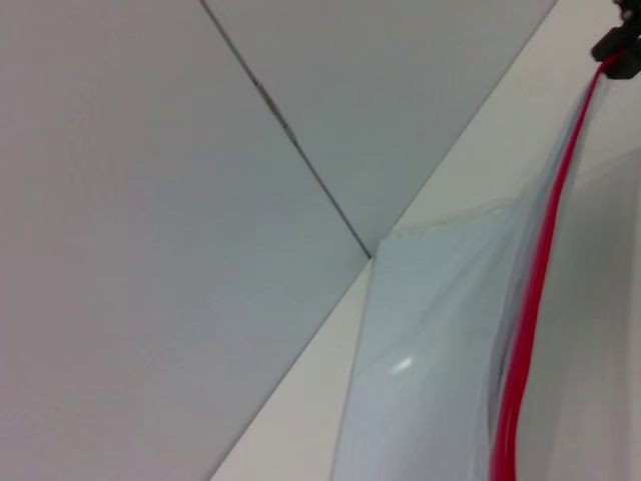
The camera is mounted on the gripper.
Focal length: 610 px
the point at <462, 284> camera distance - 16.6in
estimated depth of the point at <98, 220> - 13.5in
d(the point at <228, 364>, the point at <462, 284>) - 6.7in
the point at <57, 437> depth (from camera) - 13.7in
